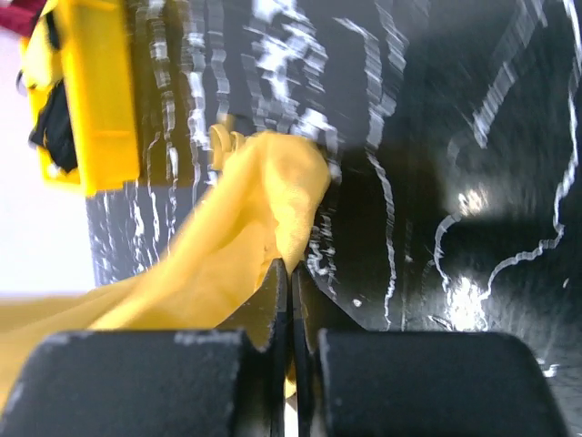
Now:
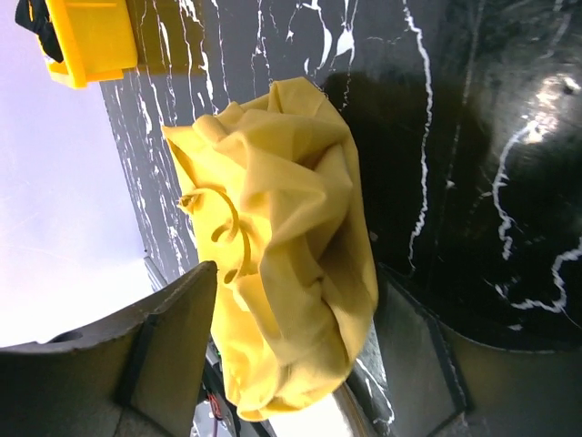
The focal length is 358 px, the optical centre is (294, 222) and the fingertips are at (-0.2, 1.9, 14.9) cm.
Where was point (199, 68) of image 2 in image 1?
[204, 183]
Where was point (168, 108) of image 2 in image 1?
[166, 213]
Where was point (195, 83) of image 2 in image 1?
[199, 193]
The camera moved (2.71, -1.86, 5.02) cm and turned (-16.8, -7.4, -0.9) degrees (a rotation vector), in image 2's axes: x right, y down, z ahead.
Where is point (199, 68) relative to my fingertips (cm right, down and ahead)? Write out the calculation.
In image 1: (204, 183)
Lens distortion: small
Corrected for the turn = (204, 183) rotated by (16.8, 7.4, 0.9) degrees = (249, 71)
Disparity in x = 249 - 199 = 50 px
Pixels from centre = 249 - 294 = -45 px
Depth = (focal length × move right - pixels from centre × move ahead) / disparity = (358 × 2.71 - (-45) × 5.02) / 50 = (970.18 - (-225.9)) / 50 = 1196.08 / 50 = 23.9 cm
Right of the camera = (x - centre x) × depth / focal length = (199 - 294) × 23.9 / 358 = -6.3 cm
Down from the camera = (y - centre y) × depth / focal length = (68 - 222) × 23.9 / 358 = -10.3 cm
Offset = (right, down, depth) - fingertips = (-6.3, -10.3, 23.9) - (-0.2, 1.9, 14.9) = (-6.1, -12.2, 9.0) cm
Between the fingers? no
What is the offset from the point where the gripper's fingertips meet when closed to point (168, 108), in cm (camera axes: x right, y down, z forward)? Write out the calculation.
In image 1: (166, 213)
Lens distortion: small
Corrected for the turn = (166, 213) rotated by (16.8, 7.4, 0.9) degrees = (212, 105)
Disparity in x = 212 - 168 = 44 px
Pixels from centre = 212 - 294 = -82 px
Depth = (focal length × move right - pixels from centre × move ahead) / disparity = (358 × 2.71 - (-82) × 5.02) / 44 = (970.18 - (-411.64)) / 44 = 1381.82 / 44 = 31.4 cm
Right of the camera ≈ -11.2 cm
Down from the camera ≈ -10.1 cm
Offset = (right, down, depth) - fingertips = (-11.2, -10.1, 31.4) - (-0.2, 1.9, 14.9) = (-11.0, -12.0, 16.5) cm
Between the fingers? no
